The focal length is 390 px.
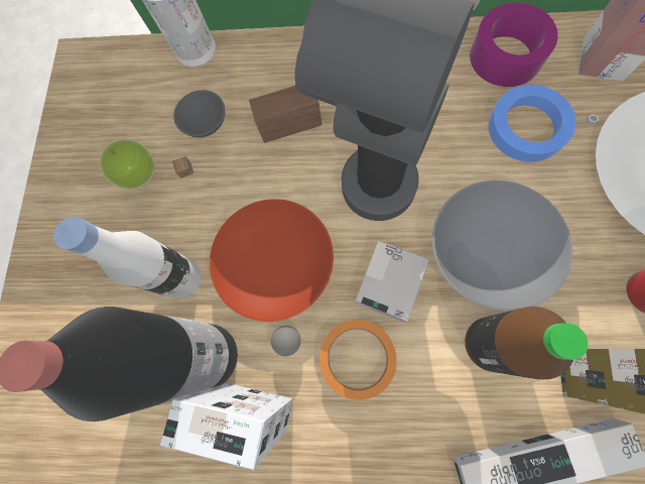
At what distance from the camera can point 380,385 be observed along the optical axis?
1.601ft

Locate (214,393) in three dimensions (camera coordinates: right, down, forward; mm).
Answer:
(-118, 166, 430)

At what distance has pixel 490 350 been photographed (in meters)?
0.423

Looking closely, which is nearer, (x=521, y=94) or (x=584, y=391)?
(x=584, y=391)

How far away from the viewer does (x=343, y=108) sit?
1.222ft

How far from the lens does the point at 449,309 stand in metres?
0.529

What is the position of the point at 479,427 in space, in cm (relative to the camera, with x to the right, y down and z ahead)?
(19.5, 23.0, 48.9)

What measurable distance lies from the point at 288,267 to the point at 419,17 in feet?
1.259

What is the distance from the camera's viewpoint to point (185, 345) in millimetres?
375

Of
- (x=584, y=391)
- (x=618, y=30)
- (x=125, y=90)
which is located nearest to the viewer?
(x=584, y=391)

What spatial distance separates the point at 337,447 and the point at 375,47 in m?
0.457

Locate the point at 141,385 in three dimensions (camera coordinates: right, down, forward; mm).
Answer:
(-139, 111, 302)

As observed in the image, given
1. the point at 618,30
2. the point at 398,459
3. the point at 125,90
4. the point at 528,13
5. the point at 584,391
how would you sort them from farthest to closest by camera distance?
the point at 125,90, the point at 528,13, the point at 618,30, the point at 398,459, the point at 584,391

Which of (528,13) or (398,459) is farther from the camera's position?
(528,13)

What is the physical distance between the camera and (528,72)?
581mm

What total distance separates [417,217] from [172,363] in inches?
14.81

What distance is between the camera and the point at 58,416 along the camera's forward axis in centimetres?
53.1

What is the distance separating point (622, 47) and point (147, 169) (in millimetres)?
692

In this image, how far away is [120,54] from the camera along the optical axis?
68.4 centimetres

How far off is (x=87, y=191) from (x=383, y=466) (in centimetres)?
58.7

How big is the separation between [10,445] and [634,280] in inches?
33.38

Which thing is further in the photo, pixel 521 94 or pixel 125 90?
pixel 125 90

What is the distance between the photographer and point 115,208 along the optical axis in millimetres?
607
